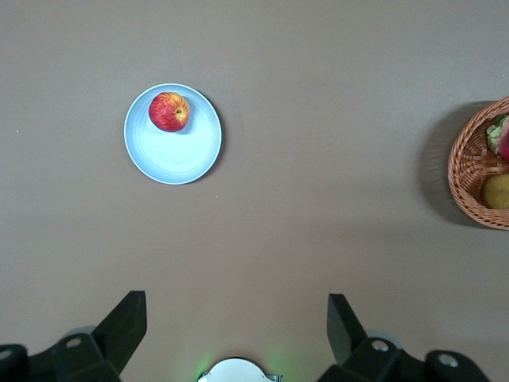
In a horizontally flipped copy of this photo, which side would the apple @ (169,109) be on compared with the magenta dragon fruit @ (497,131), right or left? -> right
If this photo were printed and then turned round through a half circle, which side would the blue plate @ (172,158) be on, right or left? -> right
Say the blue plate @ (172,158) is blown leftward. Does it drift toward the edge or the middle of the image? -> the edge
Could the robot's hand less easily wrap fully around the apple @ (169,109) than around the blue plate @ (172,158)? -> no
